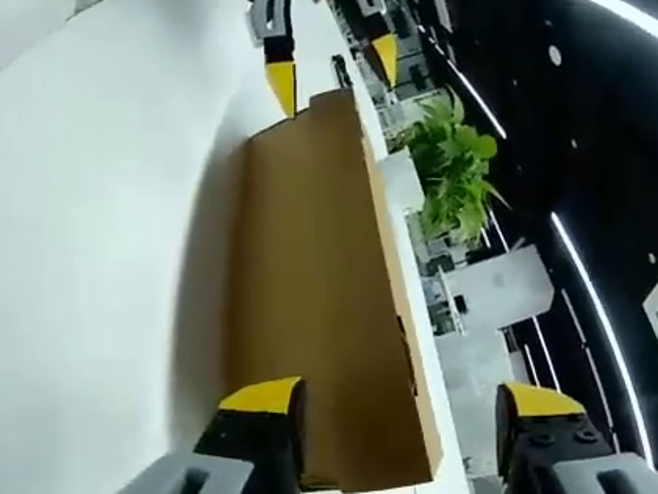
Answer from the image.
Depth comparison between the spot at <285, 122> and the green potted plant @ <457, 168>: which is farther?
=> It's the green potted plant @ <457, 168>.
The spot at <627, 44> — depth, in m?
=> Maybe 1.252 m.
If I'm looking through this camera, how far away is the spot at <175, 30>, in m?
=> It's roughly 0.220 m from the lens.
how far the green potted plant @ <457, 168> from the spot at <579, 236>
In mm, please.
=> ~3682 mm
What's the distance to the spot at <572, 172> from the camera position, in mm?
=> 2893 mm from the camera.
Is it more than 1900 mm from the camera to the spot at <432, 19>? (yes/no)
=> Yes
